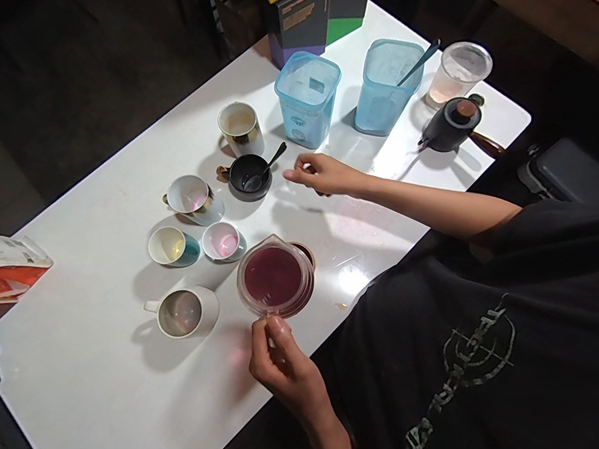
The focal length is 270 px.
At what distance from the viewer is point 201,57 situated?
1895 millimetres

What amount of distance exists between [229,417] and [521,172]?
2.975 ft

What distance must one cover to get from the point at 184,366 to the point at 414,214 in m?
0.481

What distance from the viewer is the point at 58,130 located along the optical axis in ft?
5.426

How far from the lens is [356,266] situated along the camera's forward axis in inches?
20.64

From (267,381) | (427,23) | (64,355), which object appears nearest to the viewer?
(267,381)

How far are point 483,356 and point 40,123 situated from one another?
7.599 feet

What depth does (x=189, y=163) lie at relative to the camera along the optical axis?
629 millimetres

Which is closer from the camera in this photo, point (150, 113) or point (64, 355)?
point (64, 355)

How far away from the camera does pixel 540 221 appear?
0.300 metres

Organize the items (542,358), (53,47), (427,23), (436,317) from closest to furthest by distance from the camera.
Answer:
(542,358)
(436,317)
(427,23)
(53,47)

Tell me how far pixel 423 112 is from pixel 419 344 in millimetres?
506

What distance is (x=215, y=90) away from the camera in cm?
60.8

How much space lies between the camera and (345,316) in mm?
498

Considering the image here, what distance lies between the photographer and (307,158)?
458 millimetres

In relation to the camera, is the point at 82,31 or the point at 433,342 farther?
the point at 82,31

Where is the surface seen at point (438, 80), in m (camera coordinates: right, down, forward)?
(0.298, -0.308, 0.573)

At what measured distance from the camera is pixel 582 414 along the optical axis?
152 millimetres

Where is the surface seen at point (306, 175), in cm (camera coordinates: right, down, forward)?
(1.2, -7.8, 42.5)

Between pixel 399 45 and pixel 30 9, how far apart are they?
240.0 centimetres

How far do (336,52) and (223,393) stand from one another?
2.551 feet

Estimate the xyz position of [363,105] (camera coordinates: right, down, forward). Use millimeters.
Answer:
(123, -229, 515)

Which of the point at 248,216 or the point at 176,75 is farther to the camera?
the point at 176,75
